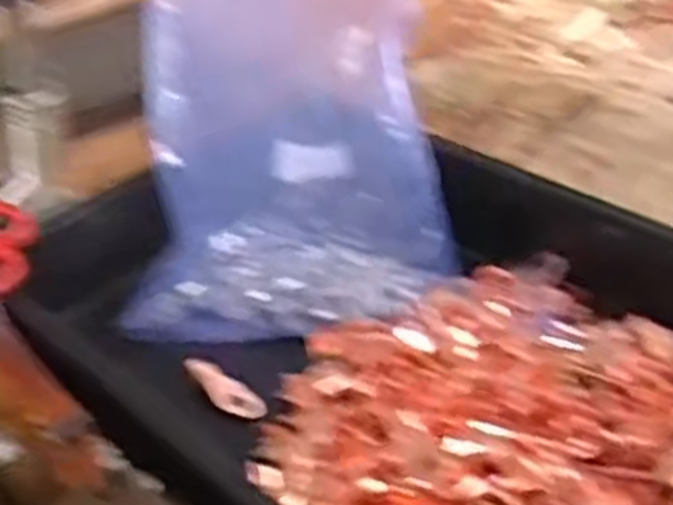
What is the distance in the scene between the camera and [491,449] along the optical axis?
1.399ft

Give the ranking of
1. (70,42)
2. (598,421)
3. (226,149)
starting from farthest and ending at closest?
(70,42), (226,149), (598,421)

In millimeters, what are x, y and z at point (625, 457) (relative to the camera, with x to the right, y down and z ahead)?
(119, 84, 434)

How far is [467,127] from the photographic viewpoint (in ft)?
2.347

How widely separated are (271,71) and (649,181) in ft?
0.795

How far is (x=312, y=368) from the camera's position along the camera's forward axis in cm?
51.6

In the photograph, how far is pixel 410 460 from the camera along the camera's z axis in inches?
17.01

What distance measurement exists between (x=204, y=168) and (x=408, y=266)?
0.130 m

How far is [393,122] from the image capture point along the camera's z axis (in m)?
0.541

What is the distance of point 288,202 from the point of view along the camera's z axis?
57.7 cm

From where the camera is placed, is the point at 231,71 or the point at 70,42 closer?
the point at 231,71

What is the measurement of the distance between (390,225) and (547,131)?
7.71 inches

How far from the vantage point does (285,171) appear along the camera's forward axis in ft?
1.933

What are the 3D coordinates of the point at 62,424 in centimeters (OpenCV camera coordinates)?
(-10.1, 6.4, 38.1)

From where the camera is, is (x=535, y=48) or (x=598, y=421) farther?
(x=535, y=48)

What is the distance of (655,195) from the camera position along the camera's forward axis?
2.094ft

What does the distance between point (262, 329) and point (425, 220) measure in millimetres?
103

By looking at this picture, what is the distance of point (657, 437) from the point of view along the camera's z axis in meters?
0.449

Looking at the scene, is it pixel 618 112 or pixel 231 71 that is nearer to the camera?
pixel 231 71

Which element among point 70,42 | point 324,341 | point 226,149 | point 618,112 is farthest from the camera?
point 70,42

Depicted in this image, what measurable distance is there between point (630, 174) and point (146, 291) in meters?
0.309

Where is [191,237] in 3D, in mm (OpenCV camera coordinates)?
(-82, -9, 584)

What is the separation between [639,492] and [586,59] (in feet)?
1.461
